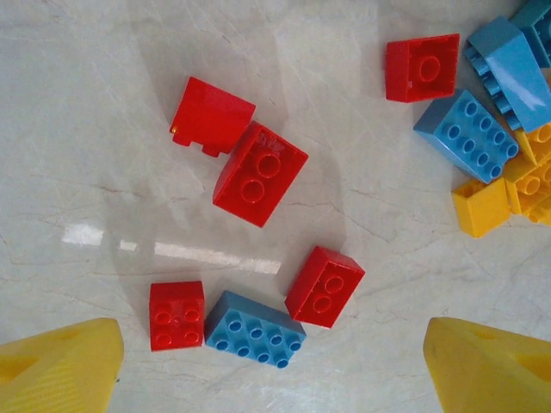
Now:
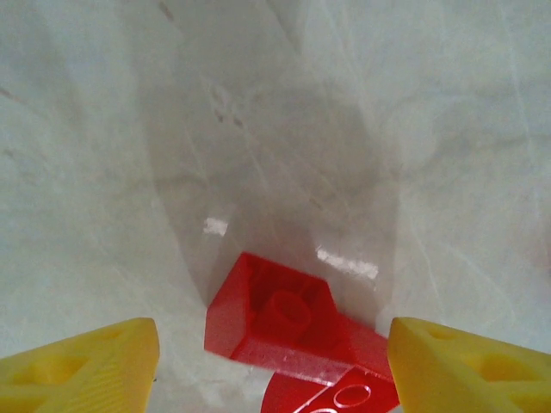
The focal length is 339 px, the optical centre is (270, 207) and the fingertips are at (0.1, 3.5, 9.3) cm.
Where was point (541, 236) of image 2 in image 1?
[365, 65]
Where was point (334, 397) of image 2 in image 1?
[256, 165]
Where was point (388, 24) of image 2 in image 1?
out of view
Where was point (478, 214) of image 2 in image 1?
[323, 48]
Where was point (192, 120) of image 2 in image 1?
out of view
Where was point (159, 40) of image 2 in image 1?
out of view
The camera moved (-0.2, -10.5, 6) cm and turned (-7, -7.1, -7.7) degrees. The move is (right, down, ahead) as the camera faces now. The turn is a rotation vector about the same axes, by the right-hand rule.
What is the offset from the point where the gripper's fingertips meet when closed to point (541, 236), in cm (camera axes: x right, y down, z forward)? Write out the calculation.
Match in image 1: (365, 65)
Lens distortion: small
With the camera's turn undone = (365, 65) rotated by (7, 7.1, 7.7) degrees = (443, 24)
Shift in y = 24 - 236 = -212 px
Pixels from centre = 24 - 207 = -183 px
Depth = (focal length * move down - pixels from centre * move ahead) / shift = (339 * (-10.5) - (-183) * 6) / (-212) = (-3559.5 - (-1098)) / (-212) = -2461.5 / (-212) = 11.6 cm
Right of the camera = (x - centre x) * depth / focal length = (541 - 270) * 11.6 / 339 = 9.3 cm
Down from the camera = (y - centre y) * depth / focal length = (236 - 207) * 11.6 / 339 = 1.0 cm
From the fingertips = (right, down, depth) - fingertips = (9.3, 1.0, 11.6) - (0.1, 3.5, 9.3) = (9.2, -2.5, 2.3) cm
If I closed now, would that point be between the fingertips? no
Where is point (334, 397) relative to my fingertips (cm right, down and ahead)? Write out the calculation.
Match in image 1: (256, 165)
Lens distortion: small
With the camera's turn undone = (256, 165) rotated by (7, 7.1, 7.7) degrees = (307, 123)
Shift in y = 123 - 397 = -274 px
Pixels from centre = 123 - 207 = -84 px
Depth = (focal length * move down - pixels from centre * move ahead) / shift = (339 * (-10.5) - (-84) * 6) / (-274) = (-3559.5 - (-504)) / (-274) = -3055.5 / (-274) = 11.2 cm
Right of the camera = (x - centre x) * depth / focal length = (334 - 270) * 11.2 / 339 = 2.1 cm
Down from the camera = (y - centre y) * depth / focal length = (397 - 207) * 11.2 / 339 = 6.3 cm
From the fingertips = (right, down, depth) - fingertips = (2.1, 6.3, 11.2) - (0.1, 3.5, 9.3) = (2.0, 2.8, 1.9) cm
If I closed now, would that point be between the fingertips? no
